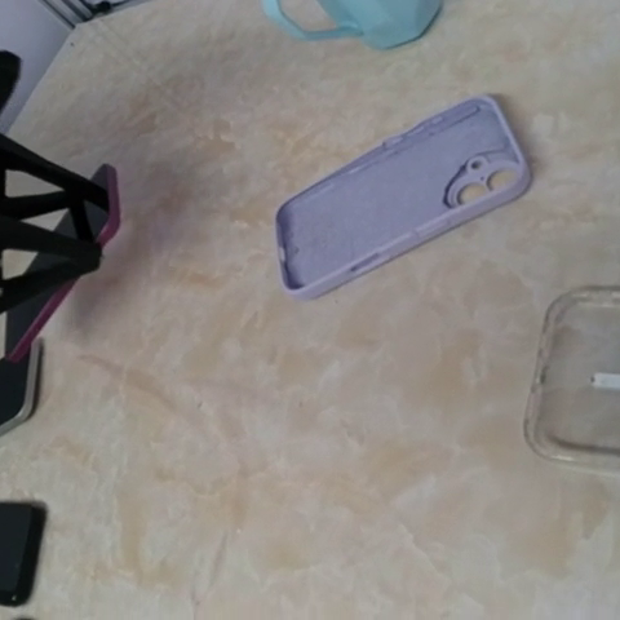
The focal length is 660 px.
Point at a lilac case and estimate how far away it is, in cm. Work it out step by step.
Pixel: (394, 199)
Edges: (279, 254), (515, 137)
Size in pixels = √((515 − 279)² + (254 − 137)²) = 263 px
True size ≈ 15.4 cm
Depth = focal length × true size / size in pixels = 660 × 15.4 / 263 = 38.6 cm
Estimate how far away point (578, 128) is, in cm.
32.6
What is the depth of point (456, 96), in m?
0.38
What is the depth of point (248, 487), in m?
0.34
